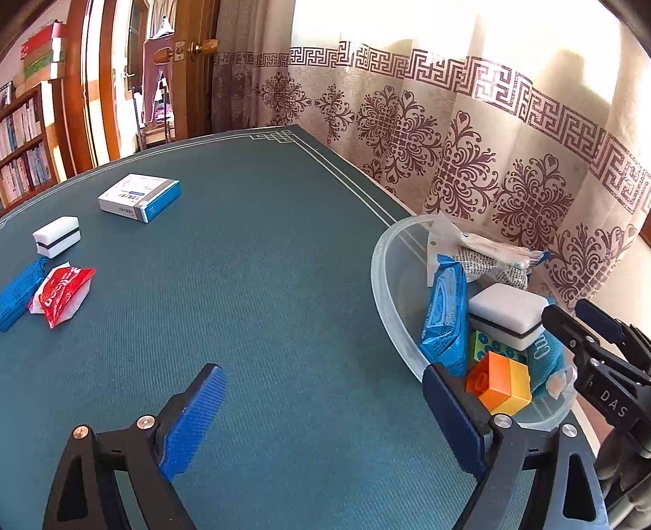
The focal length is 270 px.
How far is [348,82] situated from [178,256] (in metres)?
0.375

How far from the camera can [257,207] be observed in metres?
0.279

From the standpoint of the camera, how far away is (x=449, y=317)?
15.2 cm

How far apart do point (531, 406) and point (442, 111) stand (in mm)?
357

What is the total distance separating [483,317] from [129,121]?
326.8 cm

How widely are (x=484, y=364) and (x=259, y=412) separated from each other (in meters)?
0.147

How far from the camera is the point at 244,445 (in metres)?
0.118

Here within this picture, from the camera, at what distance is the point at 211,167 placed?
34.3 cm

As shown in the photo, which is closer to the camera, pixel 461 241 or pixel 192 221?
pixel 461 241

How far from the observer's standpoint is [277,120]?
806 mm

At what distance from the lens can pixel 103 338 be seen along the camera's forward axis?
0.143 m

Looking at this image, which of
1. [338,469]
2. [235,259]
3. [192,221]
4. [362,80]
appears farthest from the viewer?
[362,80]

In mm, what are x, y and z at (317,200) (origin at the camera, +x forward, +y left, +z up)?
(304, 9, 75)

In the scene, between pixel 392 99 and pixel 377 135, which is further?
pixel 377 135

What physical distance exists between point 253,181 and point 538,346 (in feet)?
1.153

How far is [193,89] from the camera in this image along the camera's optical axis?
0.574 meters

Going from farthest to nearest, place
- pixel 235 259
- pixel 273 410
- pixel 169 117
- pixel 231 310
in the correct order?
1. pixel 169 117
2. pixel 235 259
3. pixel 231 310
4. pixel 273 410

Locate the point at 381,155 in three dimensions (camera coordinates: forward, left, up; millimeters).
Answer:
(486, -108, 217)

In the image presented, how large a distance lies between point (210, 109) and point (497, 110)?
0.993 meters

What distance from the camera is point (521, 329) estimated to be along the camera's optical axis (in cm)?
14.5

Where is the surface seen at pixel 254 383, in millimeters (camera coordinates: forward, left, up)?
(146, 44, -71)

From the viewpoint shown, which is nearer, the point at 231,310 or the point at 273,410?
the point at 273,410

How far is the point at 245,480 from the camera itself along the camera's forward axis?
0.338 feet
